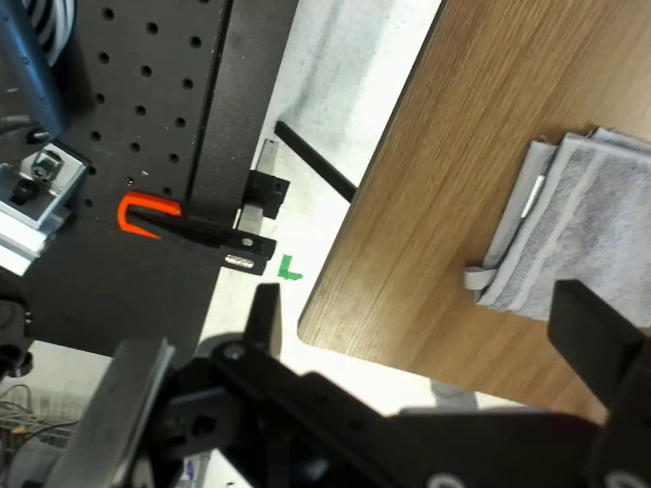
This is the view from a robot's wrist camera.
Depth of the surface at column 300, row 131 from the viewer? About 118.5cm from the camera.
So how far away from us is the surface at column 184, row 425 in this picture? The surface at column 184, row 425 sits about 11.1cm away.
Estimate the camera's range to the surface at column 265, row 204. Its depth is about 40.7cm.
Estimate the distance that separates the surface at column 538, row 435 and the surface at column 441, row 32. I get 33.7cm.
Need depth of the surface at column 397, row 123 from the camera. About 39.7cm from the camera.
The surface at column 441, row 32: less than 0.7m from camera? Yes.
